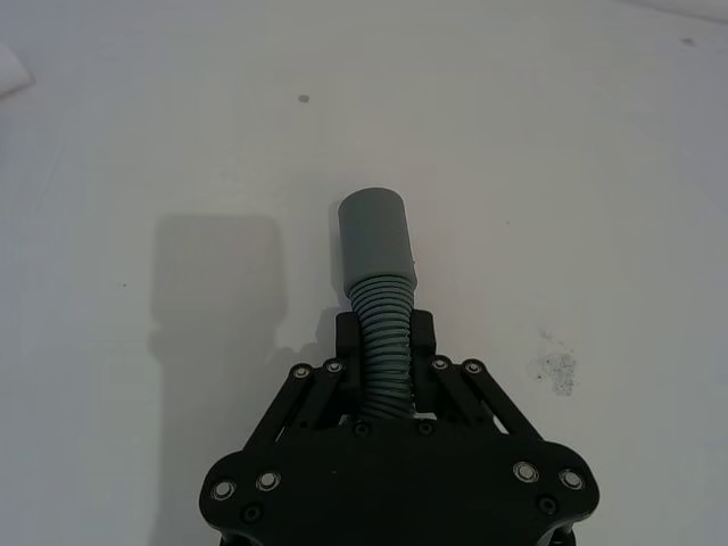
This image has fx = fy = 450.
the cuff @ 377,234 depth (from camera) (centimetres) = 17.5
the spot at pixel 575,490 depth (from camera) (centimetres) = 9.6
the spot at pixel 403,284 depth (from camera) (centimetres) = 16.8
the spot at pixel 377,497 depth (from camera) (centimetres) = 9.6
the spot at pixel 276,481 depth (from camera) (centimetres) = 10.0
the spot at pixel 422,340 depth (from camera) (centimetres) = 15.6
